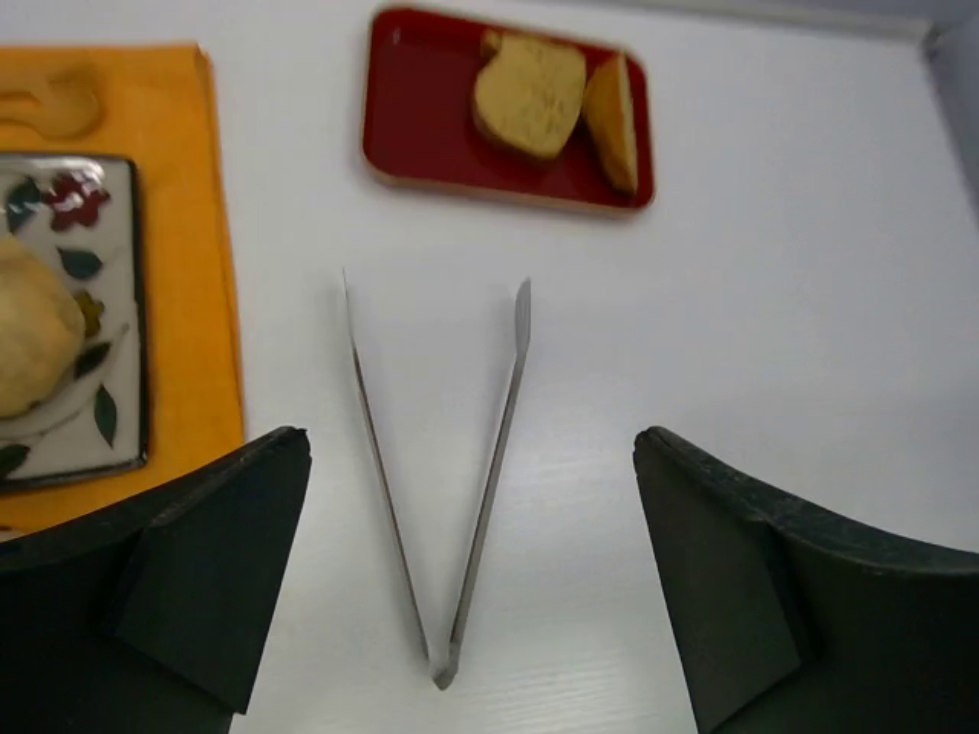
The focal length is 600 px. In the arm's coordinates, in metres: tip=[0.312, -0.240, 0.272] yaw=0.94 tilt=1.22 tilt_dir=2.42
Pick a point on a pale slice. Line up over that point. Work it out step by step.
Pale slice: pixel (528, 92)
Where the gripper would land: (391, 523)
Error right in the image ≈ 0.089 m
Error up in the image ≈ 0.331 m
Image right, in the arm's axes = (cos(yaw), sin(yaw)) = (cos(0.94), sin(0.94)) = (0.590, 0.808)
Image up, in the arm's axes = (-sin(yaw), cos(yaw)) = (-0.808, 0.590)
Move = error right × image right + error up × image up = 0.089 × (0.590, 0.808) + 0.331 × (-0.808, 0.590) = (-0.215, 0.267) m
New position = tip + move = (0.312, -0.240) + (-0.215, 0.267) = (0.097, 0.027) m
Length of the move = √((-0.215)² + 0.267²) = 0.343 m
Lined up to begin with (within 0.02 m)? 0.343 ≥ 0.02, so no
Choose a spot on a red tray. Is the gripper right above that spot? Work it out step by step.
Red tray: pixel (422, 141)
Where the gripper would land: (391, 523)
Error right in the image ≈ 0.010 m
Error up in the image ≈ 0.290 m
Image right, in the arm's axes = (cos(yaw), sin(yaw)) = (cos(0.94), sin(0.94)) = (0.590, 0.808)
Image up, in the arm's axes = (-sin(yaw), cos(yaw)) = (-0.808, 0.590)
Move = error right × image right + error up × image up = 0.010 × (0.590, 0.808) + 0.290 × (-0.808, 0.590) = (-0.228, 0.179) m
New position = tip + move = (0.312, -0.240) + (-0.228, 0.179) = (0.084, -0.061) m
Length of the move = √((-0.228)² + 0.179²) = 0.290 m
Lined up (within 0.02 m)? 0.290 ≥ 0.02, so no
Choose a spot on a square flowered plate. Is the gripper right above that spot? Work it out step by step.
Square flowered plate: pixel (69, 205)
Where the gripper would land: (391, 523)
Error right in the image ≈ -0.216 m
Error up in the image ≈ 0.194 m
Image right, in the arm's axes = (cos(yaw), sin(yaw)) = (cos(0.94), sin(0.94)) = (0.590, 0.808)
Image up, in the arm's axes = (-sin(yaw), cos(yaw)) = (-0.808, 0.590)
Move = error right × image right + error up × image up = -0.216 × (0.590, 0.808) + 0.194 × (-0.808, 0.590) = (-0.284, -0.060) m
New position = tip + move = (0.312, -0.240) + (-0.284, -0.060) = (0.028, -0.300) m
Length of the move = √((-0.284)² + (-0.060)²) = 0.290 m
Lined up (within 0.02 m)? 0.290 ≥ 0.02, so no
